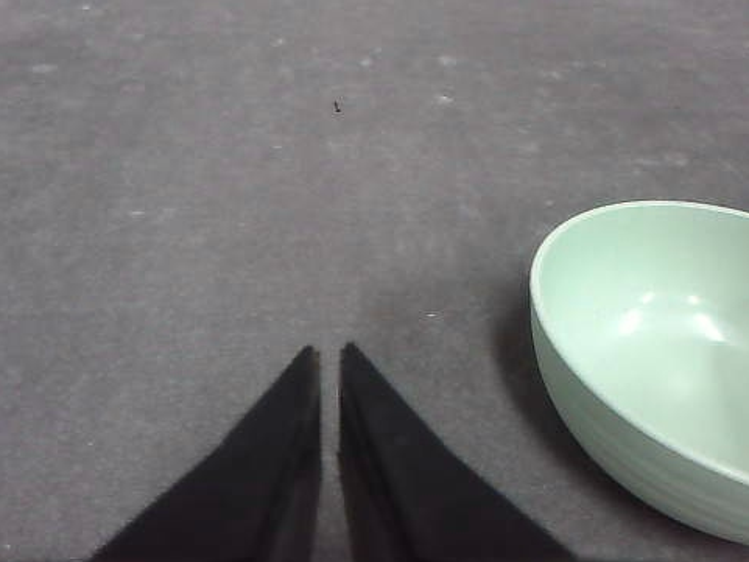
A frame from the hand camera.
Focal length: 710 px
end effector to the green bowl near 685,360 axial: 13.9 centimeters
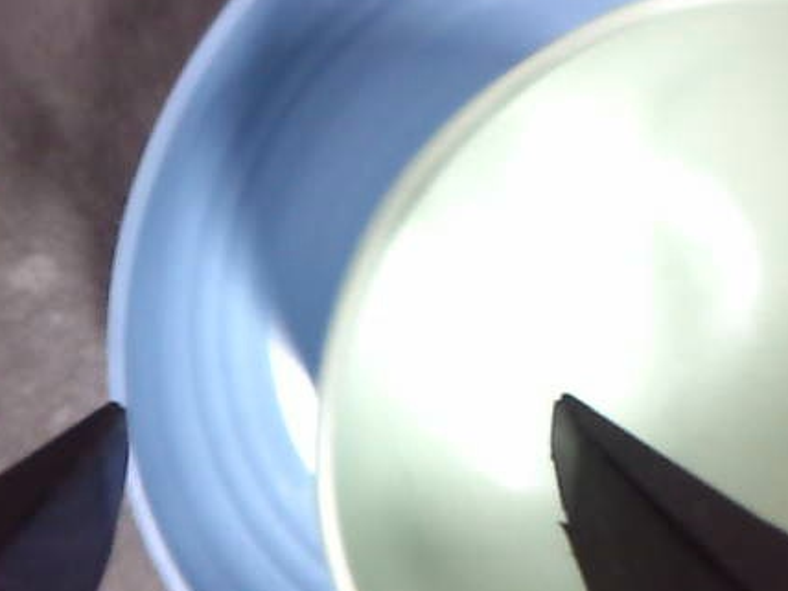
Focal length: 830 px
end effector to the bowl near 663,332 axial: 6.7 centimeters
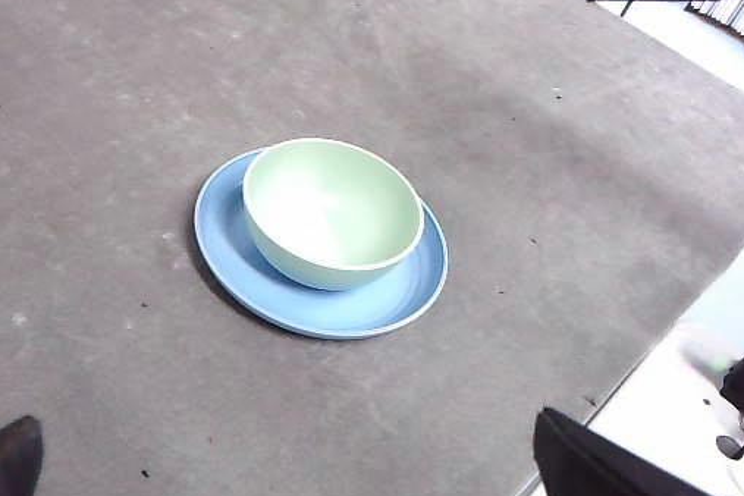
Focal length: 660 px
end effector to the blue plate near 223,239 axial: 37.9 centimeters
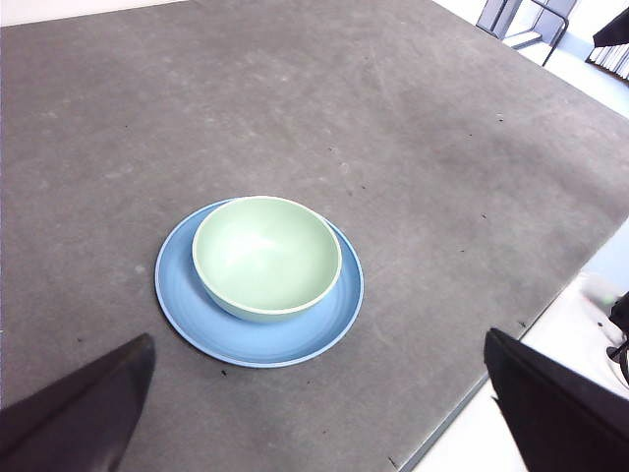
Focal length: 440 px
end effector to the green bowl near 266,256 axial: 33.2 centimeters
